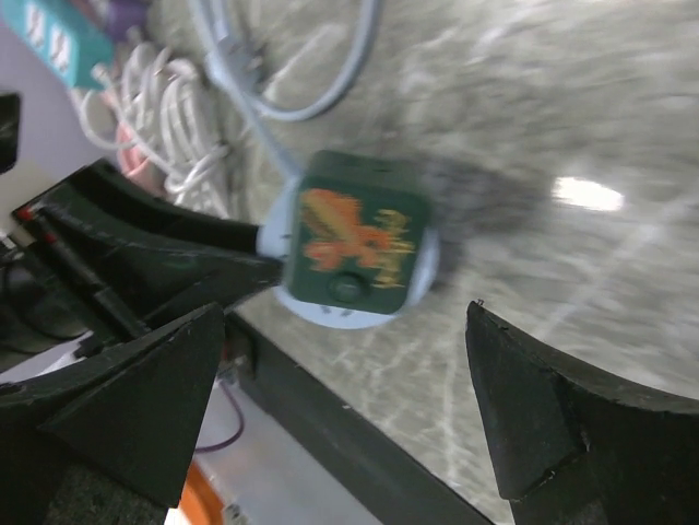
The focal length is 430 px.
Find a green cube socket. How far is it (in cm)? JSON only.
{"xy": [363, 208], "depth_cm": 16.5}
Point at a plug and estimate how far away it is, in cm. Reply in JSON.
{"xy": [63, 38], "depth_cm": 38.7}
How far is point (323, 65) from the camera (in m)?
0.28
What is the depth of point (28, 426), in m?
0.06
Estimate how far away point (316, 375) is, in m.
0.43
